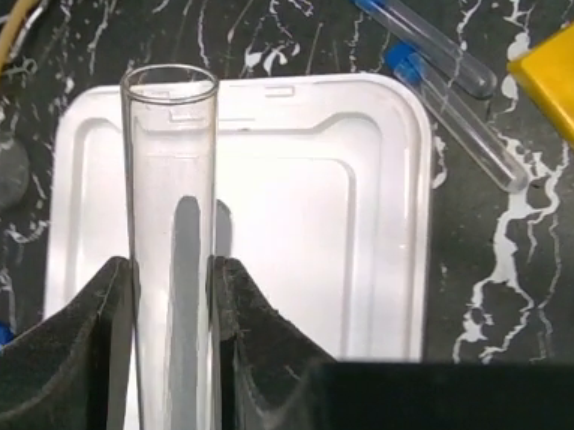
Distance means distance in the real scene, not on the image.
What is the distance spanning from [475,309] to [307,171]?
3.80 inches

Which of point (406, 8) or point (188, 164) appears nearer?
point (188, 164)

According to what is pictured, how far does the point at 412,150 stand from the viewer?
294 mm

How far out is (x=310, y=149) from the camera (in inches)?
12.43

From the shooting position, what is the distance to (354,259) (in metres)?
0.305

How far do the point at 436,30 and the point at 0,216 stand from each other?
28.8cm

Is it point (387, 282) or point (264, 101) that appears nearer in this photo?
point (387, 282)

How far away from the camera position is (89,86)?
382 mm

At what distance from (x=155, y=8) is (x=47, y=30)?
8.2 cm

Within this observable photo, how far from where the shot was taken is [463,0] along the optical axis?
0.303m

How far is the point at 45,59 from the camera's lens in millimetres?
395

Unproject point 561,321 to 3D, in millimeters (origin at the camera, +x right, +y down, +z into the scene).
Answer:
(112, 44, 285)

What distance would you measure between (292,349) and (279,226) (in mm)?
228

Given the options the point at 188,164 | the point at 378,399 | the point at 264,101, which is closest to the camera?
the point at 378,399

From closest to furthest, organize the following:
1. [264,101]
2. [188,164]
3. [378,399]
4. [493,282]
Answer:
[378,399], [188,164], [493,282], [264,101]

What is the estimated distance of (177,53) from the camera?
1.176 feet

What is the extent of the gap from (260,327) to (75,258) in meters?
0.293

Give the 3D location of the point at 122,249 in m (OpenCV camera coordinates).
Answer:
(-0.091, 0.019, 0.350)

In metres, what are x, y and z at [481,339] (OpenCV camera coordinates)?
(0.083, 0.054, 0.296)

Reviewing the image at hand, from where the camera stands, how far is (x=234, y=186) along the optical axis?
32.6 centimetres

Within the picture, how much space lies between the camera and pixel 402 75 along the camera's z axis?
11.98 inches

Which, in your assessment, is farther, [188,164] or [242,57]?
[242,57]

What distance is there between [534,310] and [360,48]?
14.2cm
